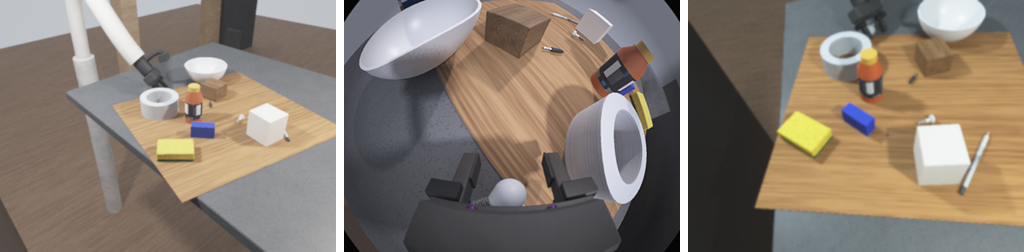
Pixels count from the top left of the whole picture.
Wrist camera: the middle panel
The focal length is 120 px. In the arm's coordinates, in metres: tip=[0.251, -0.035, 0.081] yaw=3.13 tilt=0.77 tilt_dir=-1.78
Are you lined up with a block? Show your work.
Block: pixel (515, 28)
Going straight down, the gripper lands at: (509, 158)
Error right in the image ~ 0.000 m
Error up in the image ~ 0.124 m
Image right, in the arm's axes = (cos(yaw), sin(yaw)) = (cos(3.13), sin(3.13)) = (-1.000, 0.012)
Image up, in the arm's axes = (-sin(yaw), cos(yaw)) = (-0.012, -1.000)
Move = error right * image right + error up * image up = 0.000 * (-1.000, 0.012) + 0.124 * (-0.012, -1.000) = (-0.001, -0.124) m
New position = tip + move = (0.251, -0.035) + (-0.001, -0.124) = (0.250, -0.159) m
Distance to move = sqrt((-0.001)**2 + (-0.124)**2) = 0.124 m
Lined up (within 0.02 m)? 0.124 >= 0.02, so no
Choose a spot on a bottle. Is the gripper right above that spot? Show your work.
Bottle: pixel (621, 69)
Going straight down, the gripper lands at: (509, 158)
Error right in the image ~ 0.133 m
Error up in the image ~ 0.093 m
Image right, in the arm's axes = (cos(yaw), sin(yaw)) = (cos(3.13), sin(3.13)) = (-1.000, 0.012)
Image up, in the arm's axes = (-sin(yaw), cos(yaw)) = (-0.012, -1.000)
Move = error right * image right + error up * image up = 0.133 * (-1.000, 0.012) + 0.093 * (-0.012, -1.000) = (-0.134, -0.091) m
New position = tip + move = (0.251, -0.035) + (-0.134, -0.091) = (0.117, -0.126) m
Distance to move = sqrt((-0.134)**2 + (-0.091)**2) = 0.162 m
Lined up (within 0.02 m)? 0.162 >= 0.02, so no
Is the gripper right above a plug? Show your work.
Plug: pixel (554, 50)
Going straight down, the gripper lands at: (509, 158)
Error right in the image ~ 0.065 m
Error up in the image ~ 0.146 m
Image right, in the arm's axes = (cos(yaw), sin(yaw)) = (cos(3.13), sin(3.13)) = (-1.000, 0.012)
Image up, in the arm's axes = (-sin(yaw), cos(yaw)) = (-0.012, -1.000)
Move = error right * image right + error up * image up = 0.065 * (-1.000, 0.012) + 0.146 * (-0.012, -1.000) = (-0.067, -0.145) m
New position = tip + move = (0.251, -0.035) + (-0.067, -0.145) = (0.184, -0.180) m
Distance to move = sqrt((-0.067)**2 + (-0.145)**2) = 0.160 m
Lined up (within 0.02 m)? 0.160 >= 0.02, so no
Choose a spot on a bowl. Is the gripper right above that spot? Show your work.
Bowl: pixel (418, 34)
Going straight down, the gripper lands at: (509, 158)
Error right in the image ~ -0.140 m
Error up in the image ~ 0.160 m
Image right, in the arm's axes = (cos(yaw), sin(yaw)) = (cos(3.13), sin(3.13)) = (-1.000, 0.012)
Image up, in the arm's axes = (-sin(yaw), cos(yaw)) = (-0.012, -1.000)
Move = error right * image right + error up * image up = -0.140 * (-1.000, 0.012) + 0.160 * (-0.012, -1.000) = (0.138, -0.162) m
New position = tip + move = (0.251, -0.035) + (0.138, -0.162) = (0.389, -0.197) m
Distance to move = sqrt(0.138**2 + (-0.162)**2) = 0.213 m
Lined up (within 0.02 m)? 0.213 >= 0.02, so no
